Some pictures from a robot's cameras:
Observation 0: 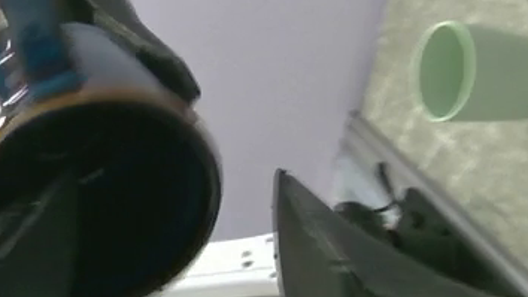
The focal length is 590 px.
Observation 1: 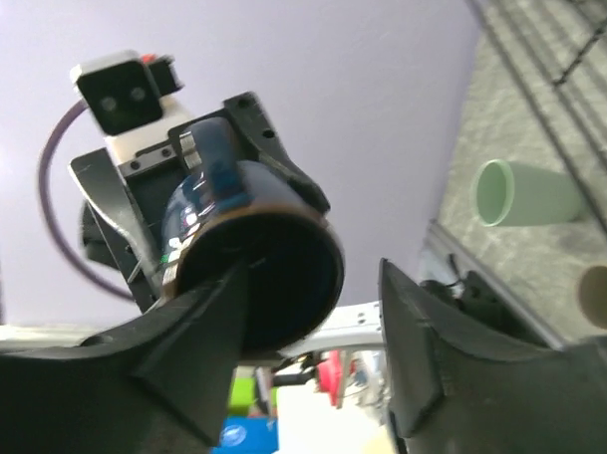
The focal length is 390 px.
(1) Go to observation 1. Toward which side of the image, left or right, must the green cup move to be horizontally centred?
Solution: left
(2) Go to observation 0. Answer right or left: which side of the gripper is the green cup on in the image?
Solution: right
